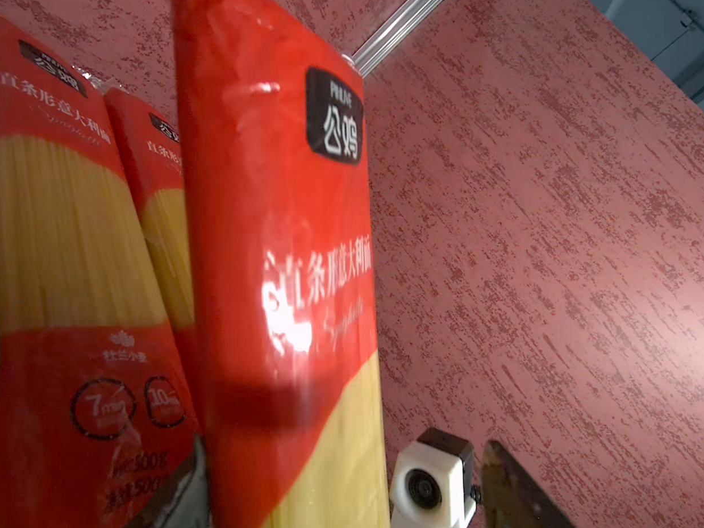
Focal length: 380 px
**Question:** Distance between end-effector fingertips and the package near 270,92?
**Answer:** 3.3 inches

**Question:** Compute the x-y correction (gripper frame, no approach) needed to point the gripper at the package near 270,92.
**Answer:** 0.6 inches left, 3.1 inches up

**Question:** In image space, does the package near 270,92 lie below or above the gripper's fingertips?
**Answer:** above

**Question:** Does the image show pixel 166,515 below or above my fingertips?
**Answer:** below

